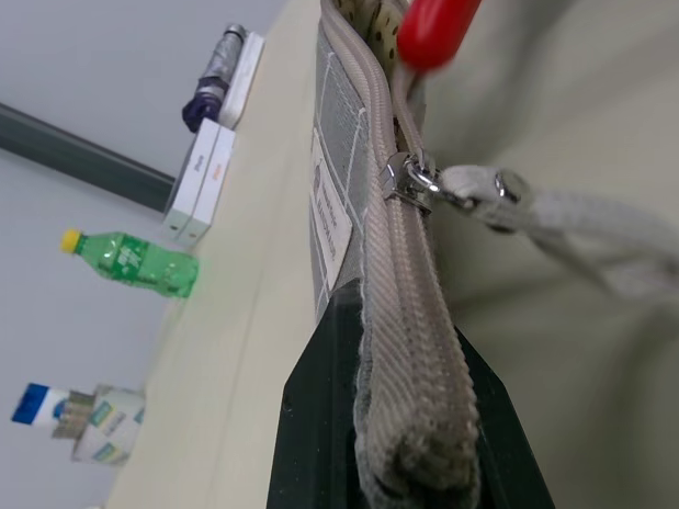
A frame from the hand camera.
what is distance of the spot at column 414, row 284 to the camera
a: 4 centimetres
b: 6 centimetres
Answer:
b
How far from the camera would you say the spot at column 419, row 155 is?
a: 4 centimetres
b: 8 centimetres
Answer:
b
Compute the depth of the spot at column 365, row 272 in camera coordinates.
a: 2 centimetres
b: 3 centimetres
c: 7 centimetres
d: 14 centimetres
Answer:
c
Farther one, the spot at column 338, row 370 or the spot at column 419, row 21?
a: the spot at column 338, row 370
b: the spot at column 419, row 21
Answer:
b
Which would the camera see as farther away: the spot at column 183, row 276 or the spot at column 473, row 184?
a: the spot at column 473, row 184
b: the spot at column 183, row 276
Answer:
b
How far is it from the spot at column 338, row 370 over to the spot at column 183, row 276?
a: 83 centimetres
b: 49 centimetres
Answer:
b
what's the real distance the spot at column 365, row 272 to the spot at column 473, row 184
In cm, please. No need to be exact.
Answer:
2 centimetres
